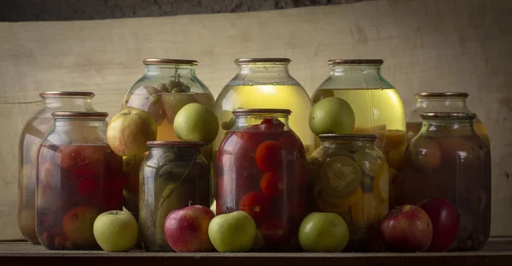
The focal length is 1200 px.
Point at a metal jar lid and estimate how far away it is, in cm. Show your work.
Position in the image: (348, 137)
Opposite edges: (318, 137), (376, 138)
Size in the image = √((376 - 318)² + (138 - 137)²) = 58 px
Real size ≈ 8.8 cm
Distance from the camera = focal length · real size / size in the image = 1200 · 8.8 / 58 = 182.1 cm
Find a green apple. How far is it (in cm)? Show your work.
Position in the image: (322, 233)
Opposite edges: (299, 233), (347, 233)
Size in the image = 347 - 299 = 48 px
Real size ≈ 7.2 cm
Distance from the camera = focal length · real size / size in the image = 1200 · 7.2 / 48 = 180.0 cm
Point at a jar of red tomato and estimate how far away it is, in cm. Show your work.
Position in the image: (264, 174)
Opposite edges: (250, 110), (279, 249)
Size in the image = √((279 - 250)² + (249 - 110)²) = 142 px
Real size ≈ 21.1 cm
Distance from the camera = focal length · real size / size in the image = 1200 · 21.1 / 142 = 178.3 cm
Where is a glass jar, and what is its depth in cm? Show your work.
Position in the image: (164, 109)
Opposite edges: (128, 209), (181, 59)
Size in the image = √((181 - 128)² + (209 - 59)²) = 159 px
Real size ≈ 25.6 cm
Distance from the camera = focal length · real size / size in the image = 1200 · 25.6 / 159 = 193.2 cm
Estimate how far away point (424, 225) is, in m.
1.782
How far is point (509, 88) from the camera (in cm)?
214.3
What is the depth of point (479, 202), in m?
1.878
